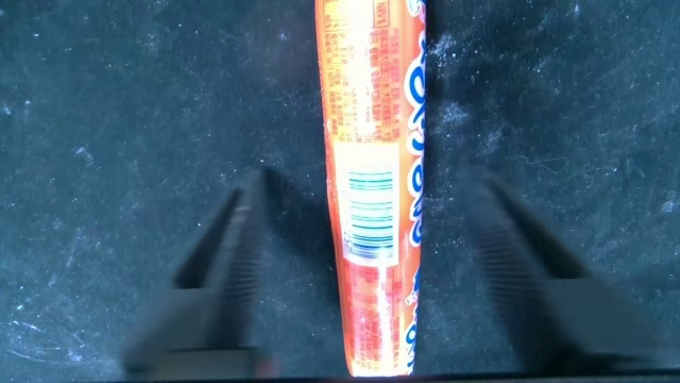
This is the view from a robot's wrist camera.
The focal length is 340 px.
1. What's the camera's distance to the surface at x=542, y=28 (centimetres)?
10
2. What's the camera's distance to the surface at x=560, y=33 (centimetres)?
10
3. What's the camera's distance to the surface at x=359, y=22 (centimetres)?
8
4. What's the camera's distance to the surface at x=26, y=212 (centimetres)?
13
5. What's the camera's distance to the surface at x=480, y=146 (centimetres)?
12
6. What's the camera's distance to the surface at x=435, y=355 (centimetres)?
16
